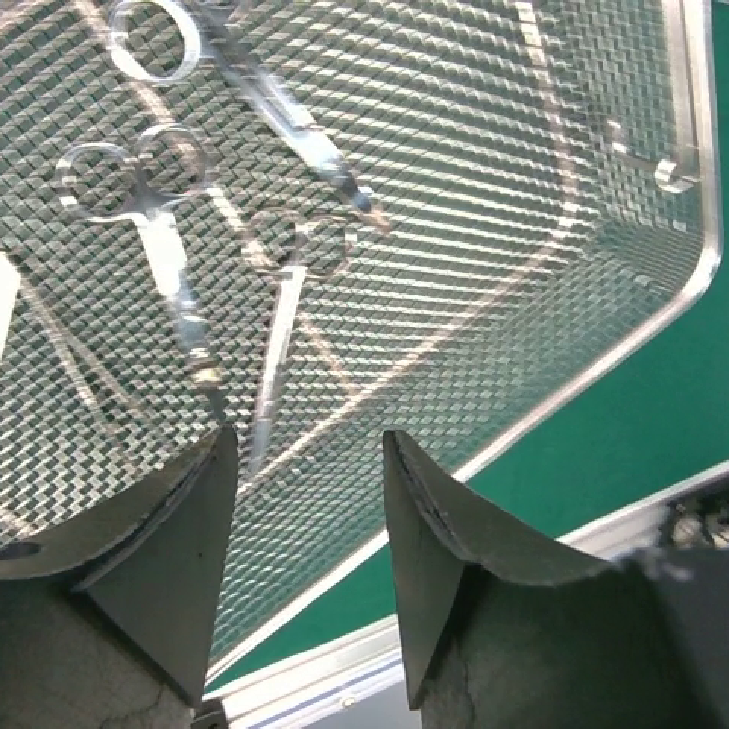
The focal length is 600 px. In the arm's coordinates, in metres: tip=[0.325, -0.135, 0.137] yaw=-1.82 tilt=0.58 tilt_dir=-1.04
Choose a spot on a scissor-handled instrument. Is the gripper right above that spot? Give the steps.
Scissor-handled instrument: pixel (236, 64)
Where the gripper would land: (203, 288)
Offset right in the image ≈ 0.019 m
Offset up in the image ≈ 0.082 m
Image right, in the arm's axes = (cos(yaw), sin(yaw)) = (cos(-1.82), sin(-1.82)) = (-0.247, -0.969)
Image up, in the arm's axes = (-sin(yaw), cos(yaw)) = (0.969, -0.247)
Move = offset right * image right + offset up * image up = 0.019 * (-0.247, -0.969) + 0.082 * (0.969, -0.247) = (0.075, -0.039) m
Goal = tip + move = (0.325, -0.135) + (0.075, -0.039) = (0.400, -0.174) m
Length of the move = sqrt(0.075^2 + (-0.039)^2) = 0.085 m
Lined up (within 0.02 m)? 0.085 >= 0.02, so no
